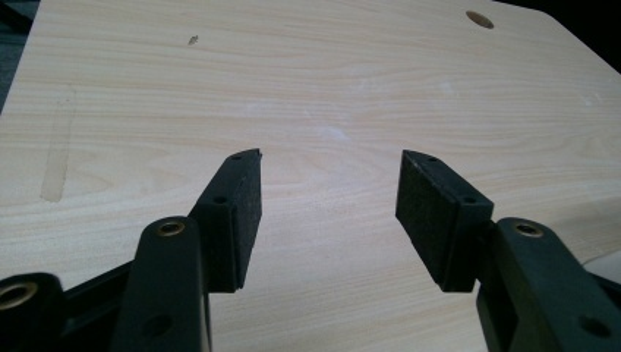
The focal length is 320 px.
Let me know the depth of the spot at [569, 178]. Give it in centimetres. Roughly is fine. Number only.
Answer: 31
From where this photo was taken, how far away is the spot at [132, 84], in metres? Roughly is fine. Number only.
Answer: 0.23
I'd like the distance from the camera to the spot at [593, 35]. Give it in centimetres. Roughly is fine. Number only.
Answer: 74
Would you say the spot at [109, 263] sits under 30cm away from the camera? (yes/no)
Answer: Yes
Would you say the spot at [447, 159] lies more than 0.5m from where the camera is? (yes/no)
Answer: No
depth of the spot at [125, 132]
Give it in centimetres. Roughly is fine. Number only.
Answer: 20
